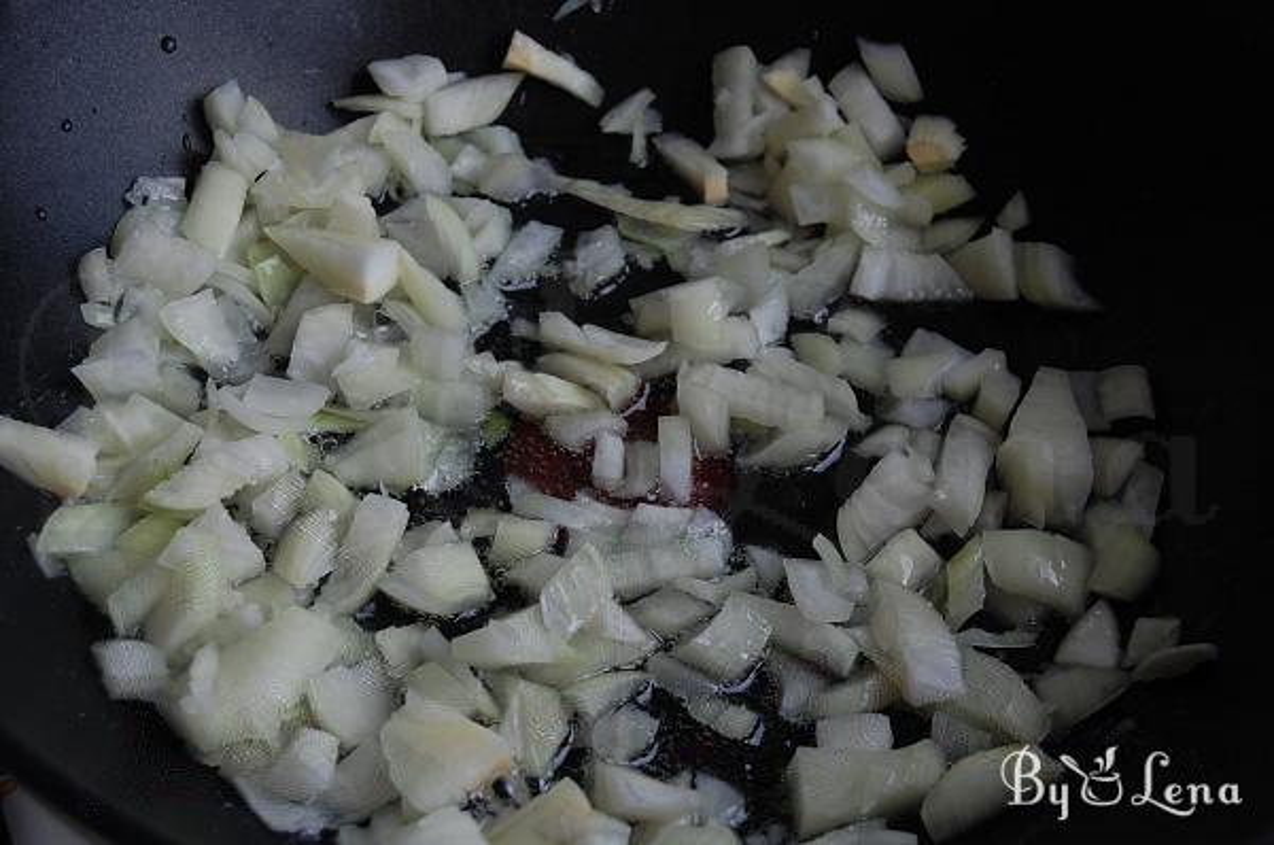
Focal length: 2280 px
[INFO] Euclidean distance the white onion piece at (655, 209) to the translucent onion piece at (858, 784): 11.4 cm
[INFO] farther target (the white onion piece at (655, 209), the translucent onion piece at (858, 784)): The white onion piece
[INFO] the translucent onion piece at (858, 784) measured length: 2.1 cm
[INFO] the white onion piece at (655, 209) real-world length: 3.0 cm
